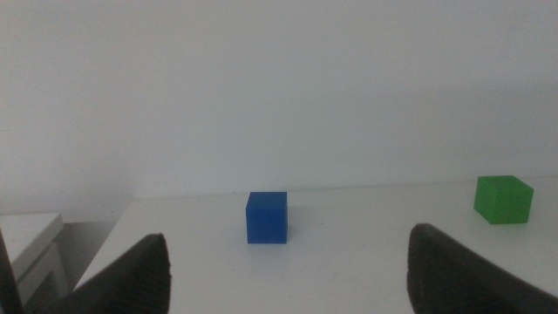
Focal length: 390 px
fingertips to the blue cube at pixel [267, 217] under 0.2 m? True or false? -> False
